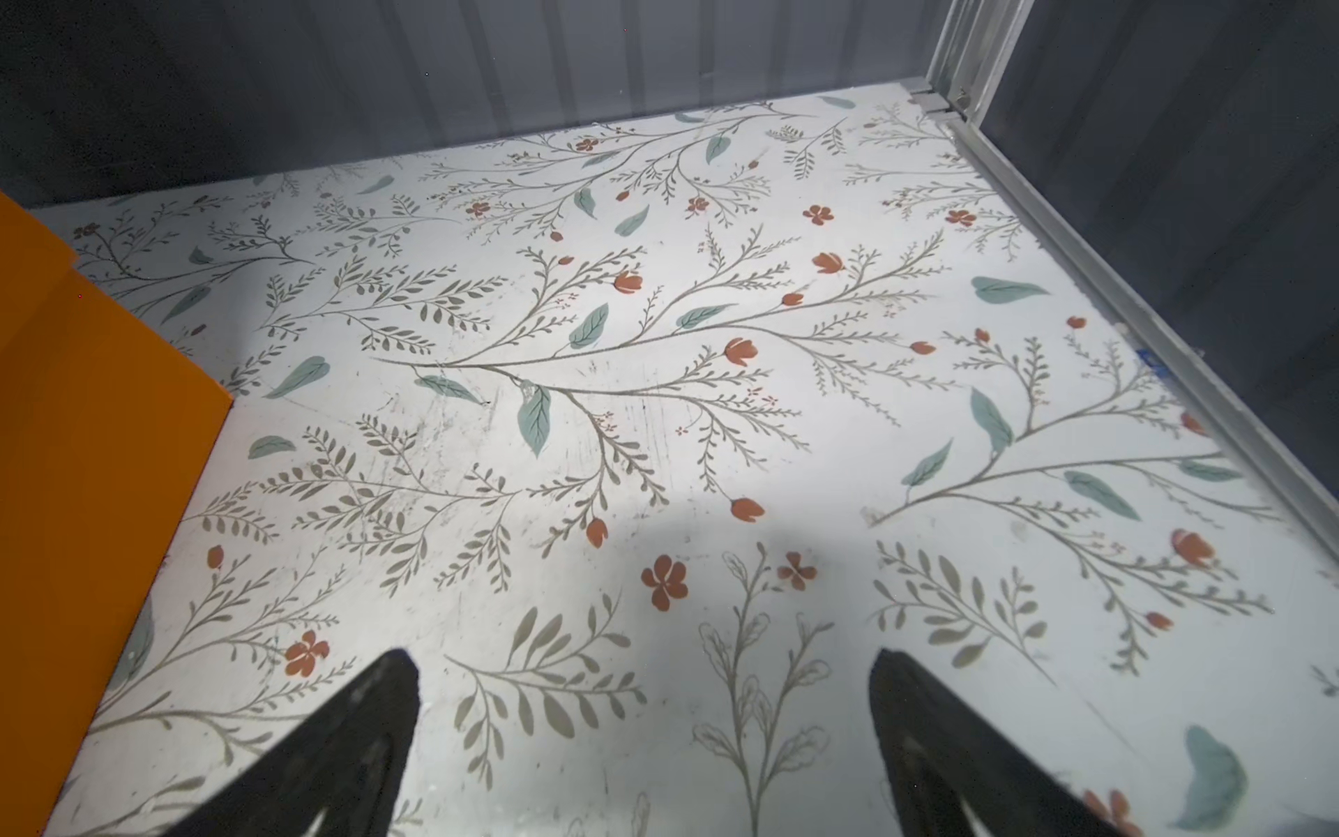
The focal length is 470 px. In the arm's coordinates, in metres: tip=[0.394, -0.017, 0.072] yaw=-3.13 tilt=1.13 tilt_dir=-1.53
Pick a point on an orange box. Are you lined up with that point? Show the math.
Orange box: at (95, 448)
Going straight down, the gripper lands at: (666, 723)
Gap right in the image ~ -0.202 m
Gap up in the image ~ 0.074 m
Image right, in the arm's axes = (cos(yaw), sin(yaw)) = (cos(-3.13), sin(-3.13)) = (-1.000, -0.012)
Image up, in the arm's axes = (-sin(yaw), cos(yaw)) = (0.012, -1.000)
Move = gap right * image right + gap up * image up = -0.202 * (-1.000, -0.012) + 0.074 * (0.012, -1.000) = (0.203, -0.072) m
Target = tip + move = (0.394, -0.017) + (0.203, -0.072) = (0.597, -0.089) m
Distance to move = sqrt(0.203**2 + (-0.072)**2) = 0.215 m
Lined up (within 0.02 m)? 0.215 >= 0.02, so no
